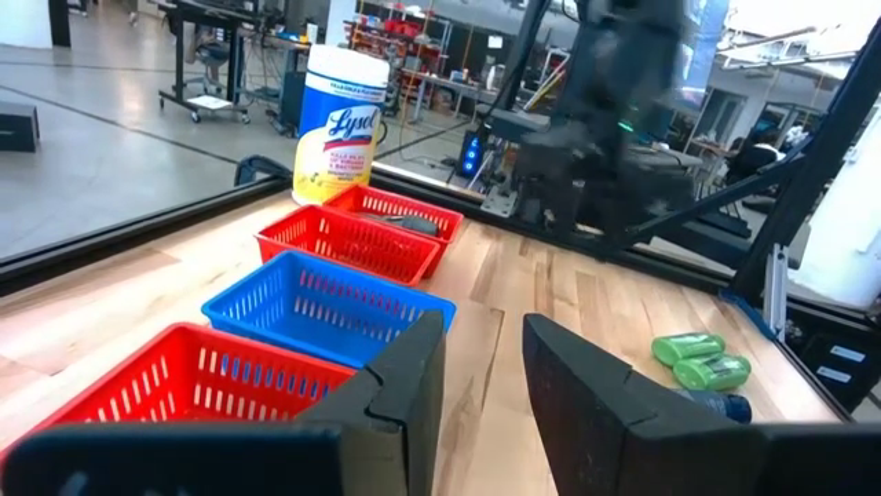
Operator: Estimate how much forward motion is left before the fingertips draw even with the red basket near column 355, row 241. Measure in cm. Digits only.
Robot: 36.9
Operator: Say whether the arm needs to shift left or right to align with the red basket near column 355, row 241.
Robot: left
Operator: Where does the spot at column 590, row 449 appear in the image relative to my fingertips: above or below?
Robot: below
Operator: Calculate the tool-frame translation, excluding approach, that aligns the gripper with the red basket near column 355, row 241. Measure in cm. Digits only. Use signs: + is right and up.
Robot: (-10.9, -10.1)
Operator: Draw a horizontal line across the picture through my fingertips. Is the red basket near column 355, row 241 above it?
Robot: yes
